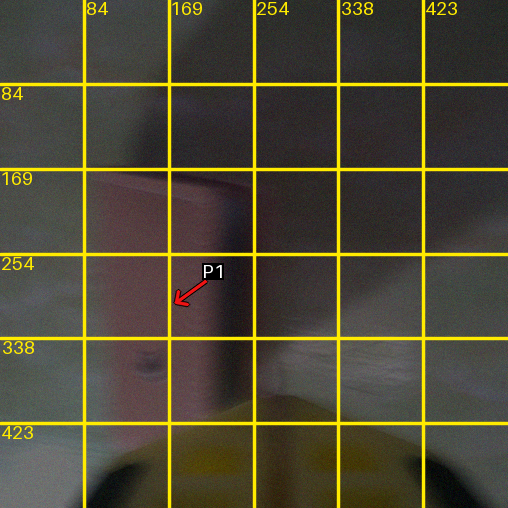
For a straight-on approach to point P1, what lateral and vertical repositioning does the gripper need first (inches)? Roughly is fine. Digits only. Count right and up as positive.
[-1, 1]
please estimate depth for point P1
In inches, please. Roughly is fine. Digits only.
4
